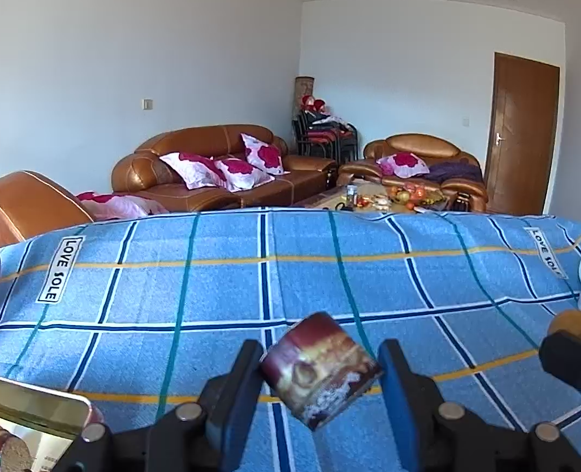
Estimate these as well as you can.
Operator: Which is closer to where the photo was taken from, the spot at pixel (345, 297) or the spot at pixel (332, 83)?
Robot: spot at pixel (345, 297)
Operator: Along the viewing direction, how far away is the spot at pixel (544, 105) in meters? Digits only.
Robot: 2.988
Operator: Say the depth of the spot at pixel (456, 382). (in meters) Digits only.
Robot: 0.207
